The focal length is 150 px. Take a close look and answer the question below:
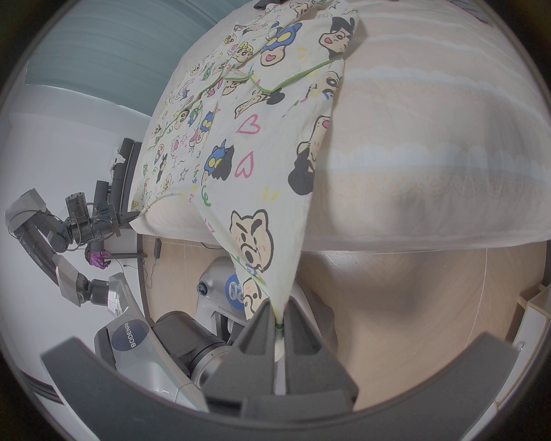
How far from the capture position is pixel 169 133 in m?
0.277

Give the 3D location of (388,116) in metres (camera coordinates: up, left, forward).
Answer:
(0.074, -0.081, 0.076)

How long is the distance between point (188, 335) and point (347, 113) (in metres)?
0.404

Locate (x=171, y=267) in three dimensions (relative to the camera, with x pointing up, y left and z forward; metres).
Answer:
(-0.415, 0.924, 1.123)

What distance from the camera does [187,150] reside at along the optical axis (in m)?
0.199

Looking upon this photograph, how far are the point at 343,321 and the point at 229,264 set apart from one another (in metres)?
0.435

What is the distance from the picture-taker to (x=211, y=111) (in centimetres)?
17.4

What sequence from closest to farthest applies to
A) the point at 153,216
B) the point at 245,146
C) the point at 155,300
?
the point at 245,146 < the point at 153,216 < the point at 155,300

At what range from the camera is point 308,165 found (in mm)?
82

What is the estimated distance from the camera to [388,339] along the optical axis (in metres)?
0.342

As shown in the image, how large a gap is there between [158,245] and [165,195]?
146.2 centimetres

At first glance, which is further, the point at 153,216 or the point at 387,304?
the point at 387,304

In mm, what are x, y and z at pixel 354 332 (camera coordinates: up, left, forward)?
(-391, -279, 407)

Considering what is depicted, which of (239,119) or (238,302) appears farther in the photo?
(238,302)

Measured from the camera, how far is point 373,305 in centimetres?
39.7

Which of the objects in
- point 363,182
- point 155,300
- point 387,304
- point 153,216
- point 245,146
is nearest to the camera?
point 363,182

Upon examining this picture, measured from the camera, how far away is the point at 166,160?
0.252m

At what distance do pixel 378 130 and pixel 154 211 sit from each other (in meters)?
0.426

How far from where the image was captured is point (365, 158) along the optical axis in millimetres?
87

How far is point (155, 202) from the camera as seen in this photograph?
0.282 m

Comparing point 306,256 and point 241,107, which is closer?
point 241,107

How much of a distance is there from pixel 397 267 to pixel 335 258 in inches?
8.27

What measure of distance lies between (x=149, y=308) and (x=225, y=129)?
2705 mm
